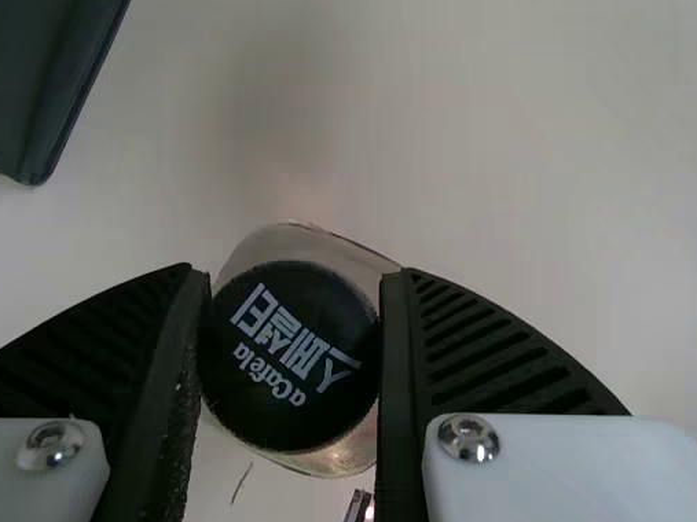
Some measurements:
- i need the depth for the coffee bottle at pixel (289, 356)
Tell me briefly.
- Looks like 10.8 cm.
- How far from the camera would you say the spot at pixel (540, 396) is? Answer in a sentence.
- It's roughly 8.5 cm from the lens.
- I need to know which is nearer the camera, the spot at pixel (157, 372) or the spot at pixel (558, 477). Tell me briefly.
- Should be the spot at pixel (558, 477).
- please estimate depth for the spot at pixel (91, 283)
Tell me briefly.
- Looks like 31.1 cm.
- Say how far the coffee bottle at pixel (289, 356) is from the spot at pixel (531, 234). Tell me briefly.
- Straight line: 21.8 cm.
- Estimate the distance between the camera and the spot at pixel (18, 330). Answer in a sentence.
- Its depth is about 30.9 cm.
